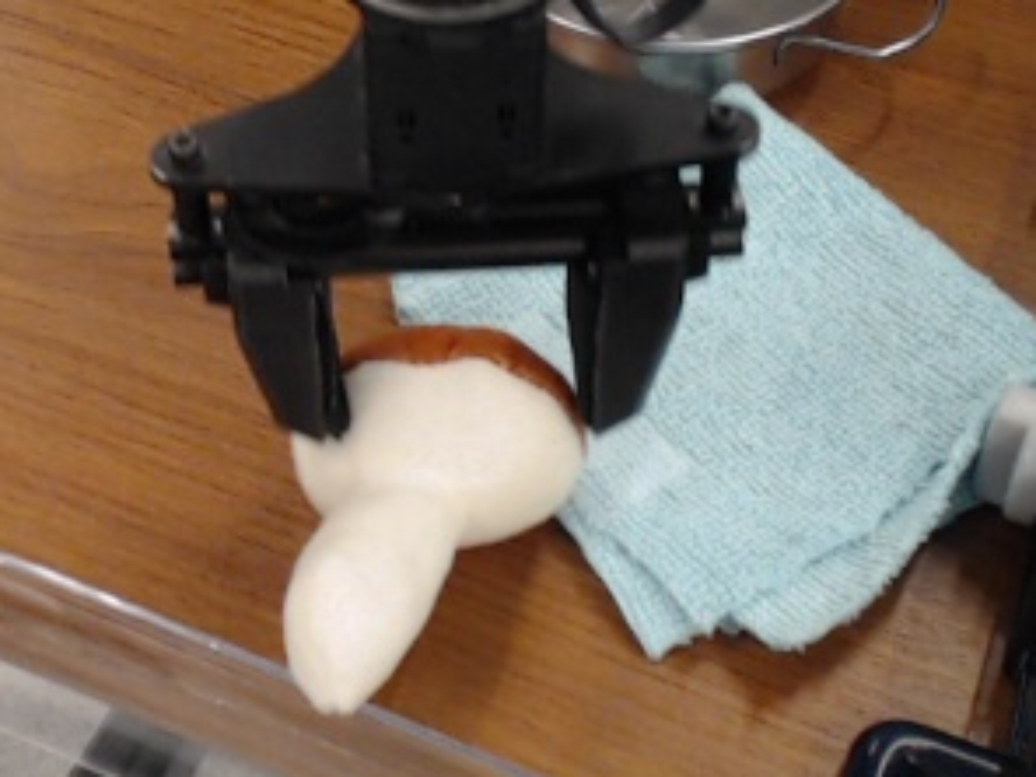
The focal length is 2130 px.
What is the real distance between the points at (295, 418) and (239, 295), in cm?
3.5
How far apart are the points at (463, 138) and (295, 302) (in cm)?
4.5
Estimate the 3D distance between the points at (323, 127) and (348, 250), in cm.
2.3
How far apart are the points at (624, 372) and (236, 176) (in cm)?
8.3
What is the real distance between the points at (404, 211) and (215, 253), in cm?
3.4
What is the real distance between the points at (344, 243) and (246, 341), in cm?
2.5
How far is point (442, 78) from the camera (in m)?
0.339
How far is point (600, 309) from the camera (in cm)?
37.7
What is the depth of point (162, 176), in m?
0.362
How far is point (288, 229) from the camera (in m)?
0.371
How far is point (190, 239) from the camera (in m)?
0.374
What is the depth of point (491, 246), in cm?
37.5
